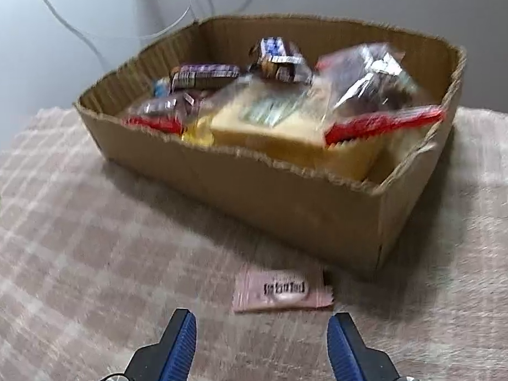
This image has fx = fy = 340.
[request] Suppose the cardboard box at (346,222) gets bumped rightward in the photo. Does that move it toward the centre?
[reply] no
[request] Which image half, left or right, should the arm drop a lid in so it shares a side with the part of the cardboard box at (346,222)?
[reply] right
